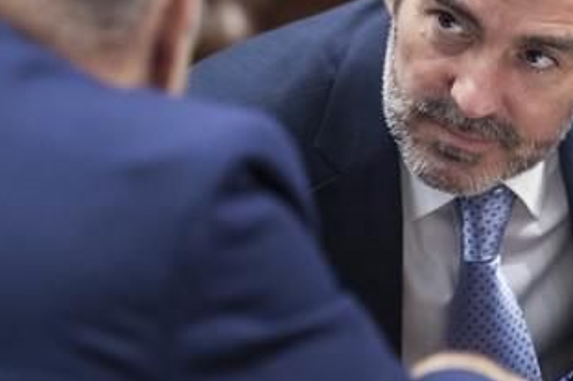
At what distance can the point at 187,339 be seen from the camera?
8.62 feet

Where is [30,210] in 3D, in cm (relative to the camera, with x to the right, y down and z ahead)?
(-17, 1, 265)

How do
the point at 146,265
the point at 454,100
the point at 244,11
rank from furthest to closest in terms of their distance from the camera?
the point at 244,11 → the point at 454,100 → the point at 146,265

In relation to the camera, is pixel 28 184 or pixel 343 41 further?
pixel 343 41

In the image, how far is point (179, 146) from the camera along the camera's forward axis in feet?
8.80

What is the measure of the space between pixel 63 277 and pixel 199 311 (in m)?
0.09

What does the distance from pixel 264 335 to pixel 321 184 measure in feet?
7.40

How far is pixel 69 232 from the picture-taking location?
8.62ft

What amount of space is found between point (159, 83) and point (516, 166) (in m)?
1.67

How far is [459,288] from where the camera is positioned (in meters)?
4.84

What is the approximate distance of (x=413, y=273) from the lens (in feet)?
16.3

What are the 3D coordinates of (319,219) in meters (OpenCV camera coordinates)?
(0.04, 0.04, 4.91)

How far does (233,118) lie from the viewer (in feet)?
9.10

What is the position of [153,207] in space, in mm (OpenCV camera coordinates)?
(-87, 11, 2640)

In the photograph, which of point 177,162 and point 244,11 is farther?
point 244,11

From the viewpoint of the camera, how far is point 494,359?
188 inches

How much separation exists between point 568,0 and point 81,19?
5.89 feet

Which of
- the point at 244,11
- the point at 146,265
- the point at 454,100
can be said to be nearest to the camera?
the point at 146,265

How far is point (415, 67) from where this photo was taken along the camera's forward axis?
4.61 metres

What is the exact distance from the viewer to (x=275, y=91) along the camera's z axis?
196 inches

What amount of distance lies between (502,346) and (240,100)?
475mm

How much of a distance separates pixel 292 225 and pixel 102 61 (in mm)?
255

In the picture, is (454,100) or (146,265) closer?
(146,265)
